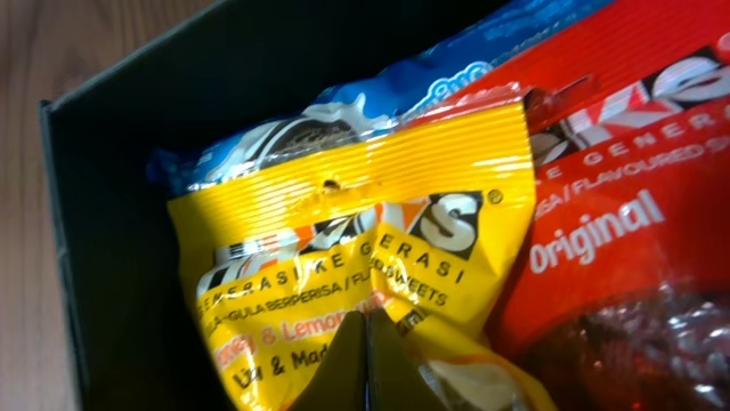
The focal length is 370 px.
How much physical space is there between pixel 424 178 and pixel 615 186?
0.131ft

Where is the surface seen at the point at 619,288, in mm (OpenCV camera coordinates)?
(50, 16, 71)

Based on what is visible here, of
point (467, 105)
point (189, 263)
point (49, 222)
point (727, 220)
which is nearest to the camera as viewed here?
point (727, 220)

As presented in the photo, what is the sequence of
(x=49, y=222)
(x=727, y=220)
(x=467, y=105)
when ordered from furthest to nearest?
(x=49, y=222), (x=467, y=105), (x=727, y=220)

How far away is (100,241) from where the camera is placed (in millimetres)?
98

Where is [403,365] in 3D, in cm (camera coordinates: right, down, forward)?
(0.7, 2.9, 6.5)

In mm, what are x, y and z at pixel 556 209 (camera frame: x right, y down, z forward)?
(42, 1, 80)

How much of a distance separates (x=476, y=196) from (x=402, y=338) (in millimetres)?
36

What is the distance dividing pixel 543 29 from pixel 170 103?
0.365 ft

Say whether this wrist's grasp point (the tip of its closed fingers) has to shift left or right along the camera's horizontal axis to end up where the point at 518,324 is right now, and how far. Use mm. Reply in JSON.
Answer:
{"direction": "right", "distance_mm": 35}

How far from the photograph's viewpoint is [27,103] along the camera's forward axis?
0.23 meters

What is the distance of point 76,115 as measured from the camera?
0.10 metres

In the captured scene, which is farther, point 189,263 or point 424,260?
point 189,263

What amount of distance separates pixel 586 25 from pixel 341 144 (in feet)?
0.23

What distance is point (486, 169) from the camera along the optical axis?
0.278 ft

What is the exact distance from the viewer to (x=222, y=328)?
9.8 centimetres

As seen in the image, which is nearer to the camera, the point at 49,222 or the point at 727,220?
the point at 727,220

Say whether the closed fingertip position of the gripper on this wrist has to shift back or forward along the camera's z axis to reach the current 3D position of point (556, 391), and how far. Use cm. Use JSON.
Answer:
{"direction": "back", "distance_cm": 1.9}

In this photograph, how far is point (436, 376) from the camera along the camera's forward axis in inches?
2.90

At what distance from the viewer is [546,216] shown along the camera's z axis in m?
0.08

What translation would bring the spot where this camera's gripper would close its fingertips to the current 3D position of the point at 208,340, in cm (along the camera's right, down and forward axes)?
(-4.2, 0.3, 0.6)

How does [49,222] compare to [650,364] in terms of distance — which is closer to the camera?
[650,364]

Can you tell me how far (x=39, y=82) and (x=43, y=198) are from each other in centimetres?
7.9

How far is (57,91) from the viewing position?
0.734 ft

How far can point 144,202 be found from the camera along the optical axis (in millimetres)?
116

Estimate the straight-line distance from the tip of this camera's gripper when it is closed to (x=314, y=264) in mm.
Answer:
23

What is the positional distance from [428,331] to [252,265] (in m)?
0.05
